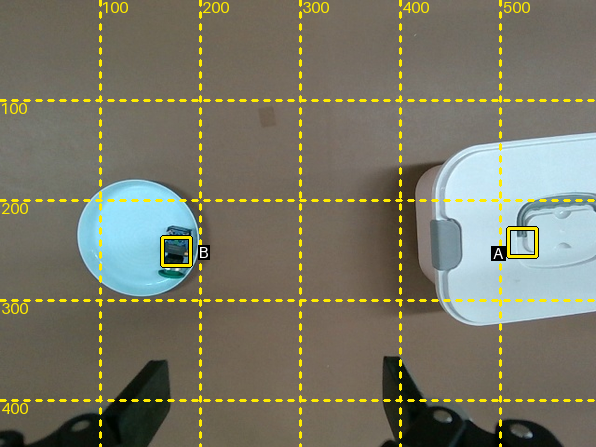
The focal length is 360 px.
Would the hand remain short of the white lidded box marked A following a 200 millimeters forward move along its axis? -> yes
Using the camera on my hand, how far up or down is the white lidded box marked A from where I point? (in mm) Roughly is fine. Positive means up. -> 16
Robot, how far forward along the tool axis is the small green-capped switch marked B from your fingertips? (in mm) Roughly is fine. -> 392
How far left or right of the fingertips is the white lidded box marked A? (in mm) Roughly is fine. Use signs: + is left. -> -297
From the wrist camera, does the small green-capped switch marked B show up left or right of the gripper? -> left
